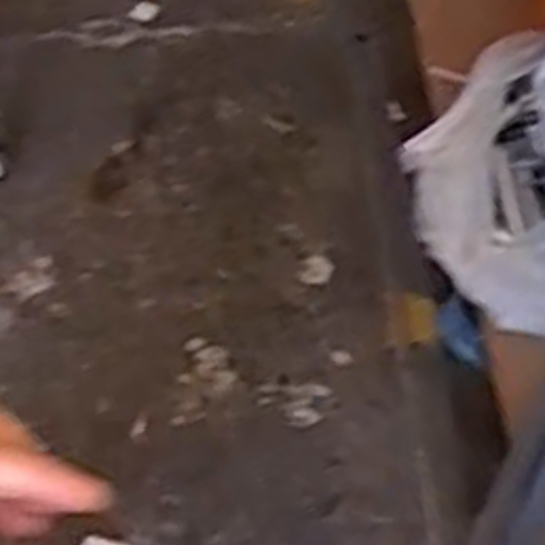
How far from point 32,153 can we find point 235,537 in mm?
526

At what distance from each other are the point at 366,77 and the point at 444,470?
0.509 meters

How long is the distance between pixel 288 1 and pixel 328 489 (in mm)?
707

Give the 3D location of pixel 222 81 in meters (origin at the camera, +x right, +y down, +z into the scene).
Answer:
(-0.064, -0.247, 1.577)

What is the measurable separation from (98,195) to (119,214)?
0.124ft

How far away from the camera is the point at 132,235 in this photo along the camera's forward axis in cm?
141.7

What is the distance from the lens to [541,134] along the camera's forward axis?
1240 millimetres

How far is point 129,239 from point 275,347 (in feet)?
0.694

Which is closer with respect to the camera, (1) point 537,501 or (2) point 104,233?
(1) point 537,501

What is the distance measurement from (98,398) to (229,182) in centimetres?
32.9

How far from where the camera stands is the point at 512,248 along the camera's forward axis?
1.196m

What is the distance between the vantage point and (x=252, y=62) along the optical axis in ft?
5.210

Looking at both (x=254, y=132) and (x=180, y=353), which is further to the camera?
(x=254, y=132)

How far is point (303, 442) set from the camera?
128.6 cm

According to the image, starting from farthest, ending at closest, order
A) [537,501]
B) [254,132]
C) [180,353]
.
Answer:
[254,132]
[180,353]
[537,501]

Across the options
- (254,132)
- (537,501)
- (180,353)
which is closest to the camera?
(537,501)

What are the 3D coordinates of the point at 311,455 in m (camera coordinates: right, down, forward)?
(0.039, 0.185, 1.279)

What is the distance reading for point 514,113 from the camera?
1.286 meters

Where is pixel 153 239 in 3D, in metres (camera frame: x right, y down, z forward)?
(-0.138, -0.038, 1.418)

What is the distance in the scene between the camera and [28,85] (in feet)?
5.178

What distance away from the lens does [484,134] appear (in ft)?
4.246

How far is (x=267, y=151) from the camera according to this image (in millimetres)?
1491
